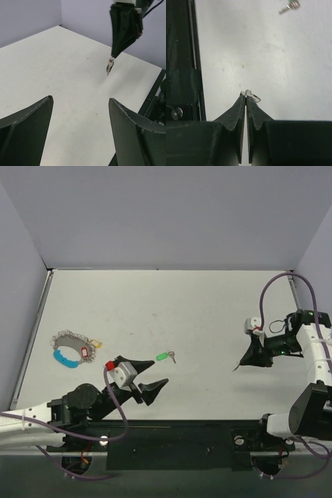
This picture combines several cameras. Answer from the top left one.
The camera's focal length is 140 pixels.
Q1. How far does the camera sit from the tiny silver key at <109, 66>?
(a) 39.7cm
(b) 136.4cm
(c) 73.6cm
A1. a

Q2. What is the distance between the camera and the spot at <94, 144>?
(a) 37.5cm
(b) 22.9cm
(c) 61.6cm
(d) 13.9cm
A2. a

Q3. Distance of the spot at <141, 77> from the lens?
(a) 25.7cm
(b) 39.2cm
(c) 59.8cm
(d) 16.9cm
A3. c

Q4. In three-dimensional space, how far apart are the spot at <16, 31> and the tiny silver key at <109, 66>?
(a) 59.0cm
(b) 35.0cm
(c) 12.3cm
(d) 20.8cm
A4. a

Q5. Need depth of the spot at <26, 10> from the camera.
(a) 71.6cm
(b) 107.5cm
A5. a

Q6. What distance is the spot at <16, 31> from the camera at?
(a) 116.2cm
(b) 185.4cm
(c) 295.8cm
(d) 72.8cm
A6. d

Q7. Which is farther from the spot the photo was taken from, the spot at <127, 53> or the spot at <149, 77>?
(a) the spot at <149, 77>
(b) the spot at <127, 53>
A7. b

